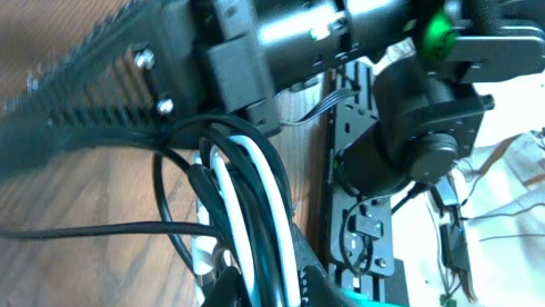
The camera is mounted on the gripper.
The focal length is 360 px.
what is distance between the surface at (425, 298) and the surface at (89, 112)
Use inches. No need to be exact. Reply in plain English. The surface at (425, 298) and the surface at (89, 112) sit about 66 inches from each other.
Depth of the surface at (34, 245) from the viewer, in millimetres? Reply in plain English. From the viewpoint of this photo, the surface at (34, 245) is 249 millimetres away.
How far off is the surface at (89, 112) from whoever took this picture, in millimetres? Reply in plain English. In this image, the depth of the surface at (89, 112) is roughly 147 millimetres.
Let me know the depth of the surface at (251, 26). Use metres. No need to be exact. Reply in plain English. The z-distance from the camera to the surface at (251, 26) is 0.13 metres.
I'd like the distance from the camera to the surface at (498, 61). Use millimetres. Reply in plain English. The depth of the surface at (498, 61) is 179 millimetres.
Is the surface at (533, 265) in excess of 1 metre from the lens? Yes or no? Yes.
